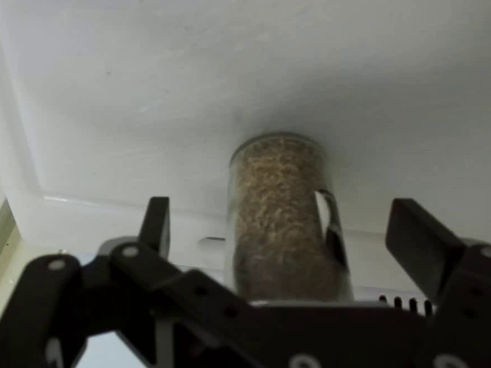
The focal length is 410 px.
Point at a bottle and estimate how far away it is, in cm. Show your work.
Location: (283, 218)
Opposite edges: (228, 216), (338, 216)
Size in the image = 338 - 228 = 110 px
True size ~ 3.9 cm
Depth = focal length * true size / size in the image = 410 * 3.9 / 110 = 14.5 cm
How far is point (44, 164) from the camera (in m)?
0.198
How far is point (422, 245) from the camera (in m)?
0.135
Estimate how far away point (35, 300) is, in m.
0.094
